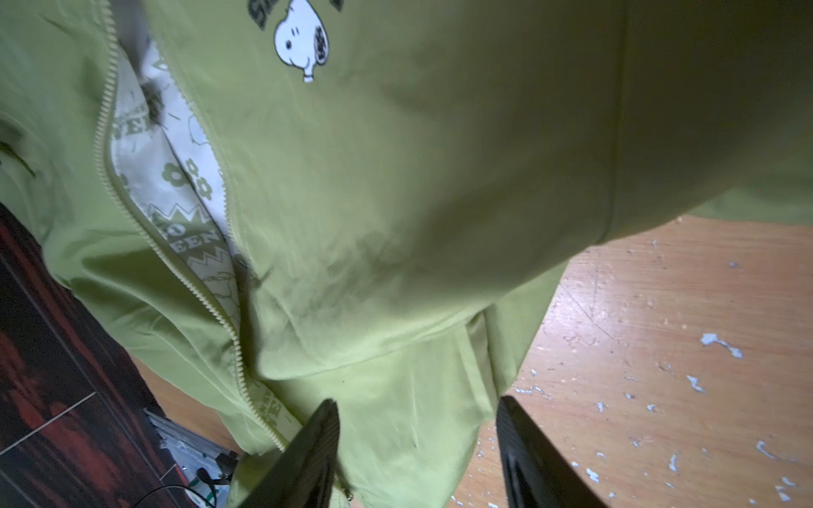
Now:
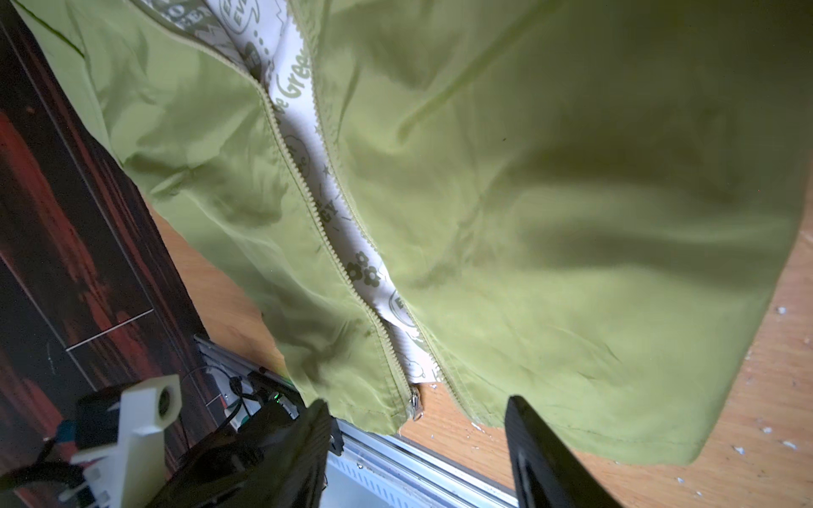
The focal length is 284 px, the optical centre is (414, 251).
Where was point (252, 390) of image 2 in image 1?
[221, 474]
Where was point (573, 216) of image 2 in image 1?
hidden
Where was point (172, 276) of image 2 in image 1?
[118, 351]
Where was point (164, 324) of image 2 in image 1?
[109, 405]
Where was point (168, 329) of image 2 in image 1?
[113, 409]
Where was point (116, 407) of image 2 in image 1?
out of view
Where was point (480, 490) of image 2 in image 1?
out of view
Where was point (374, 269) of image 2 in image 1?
hidden
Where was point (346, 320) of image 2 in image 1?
hidden
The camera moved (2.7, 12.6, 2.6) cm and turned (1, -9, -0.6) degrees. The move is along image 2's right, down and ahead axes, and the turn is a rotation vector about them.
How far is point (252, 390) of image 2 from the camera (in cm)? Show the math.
In image 1: (221, 474)
Lens distortion: small, but non-square pixels can throw off triangulation
Depth by eye ≈ 48.2 cm
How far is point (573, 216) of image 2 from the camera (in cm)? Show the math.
In image 1: hidden, so can't triangulate
Depth by eye ≈ 12.0 cm
